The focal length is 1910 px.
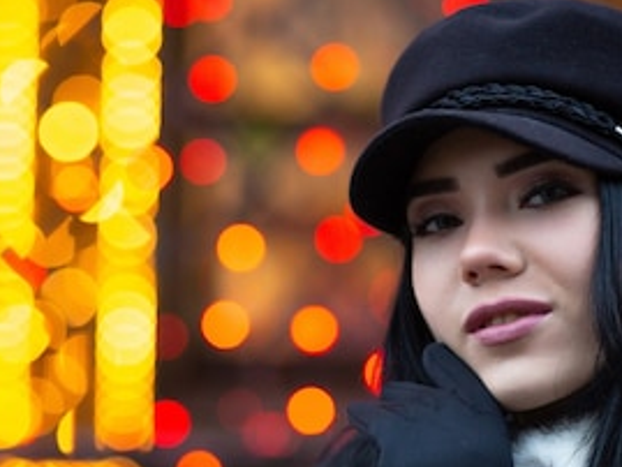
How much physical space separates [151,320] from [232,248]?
0.53 metres

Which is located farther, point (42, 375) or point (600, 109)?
point (42, 375)

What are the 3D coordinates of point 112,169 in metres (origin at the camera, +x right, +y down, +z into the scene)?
(-0.52, -0.17, 4.97)

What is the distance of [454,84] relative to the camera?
6.13ft

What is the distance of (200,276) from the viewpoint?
574 cm

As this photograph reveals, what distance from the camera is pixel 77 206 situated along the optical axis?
17.4ft

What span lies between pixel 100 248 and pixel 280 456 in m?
0.97

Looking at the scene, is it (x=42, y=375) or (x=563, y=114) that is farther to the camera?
(x=42, y=375)

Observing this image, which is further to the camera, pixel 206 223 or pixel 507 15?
pixel 206 223

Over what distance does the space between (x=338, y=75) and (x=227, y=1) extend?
17.3 inches

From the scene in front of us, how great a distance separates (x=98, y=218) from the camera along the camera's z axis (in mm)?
4951

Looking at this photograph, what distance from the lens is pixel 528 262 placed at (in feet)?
5.99

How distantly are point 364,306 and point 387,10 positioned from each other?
0.96 m

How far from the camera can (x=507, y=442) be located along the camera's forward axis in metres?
1.82

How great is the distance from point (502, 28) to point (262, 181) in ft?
12.8

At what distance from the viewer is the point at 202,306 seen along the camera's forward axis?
5722mm

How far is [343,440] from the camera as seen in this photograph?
2.15 metres

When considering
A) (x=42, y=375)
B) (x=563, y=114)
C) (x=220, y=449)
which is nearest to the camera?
(x=563, y=114)

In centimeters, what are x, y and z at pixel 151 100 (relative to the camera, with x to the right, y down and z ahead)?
(-43, -36, 519)

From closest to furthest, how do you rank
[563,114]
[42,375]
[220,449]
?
[563,114]
[220,449]
[42,375]

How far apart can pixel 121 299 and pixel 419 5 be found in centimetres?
120

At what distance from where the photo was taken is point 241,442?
4.43 meters

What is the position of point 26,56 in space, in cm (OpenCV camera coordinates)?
(-80, -50, 533)
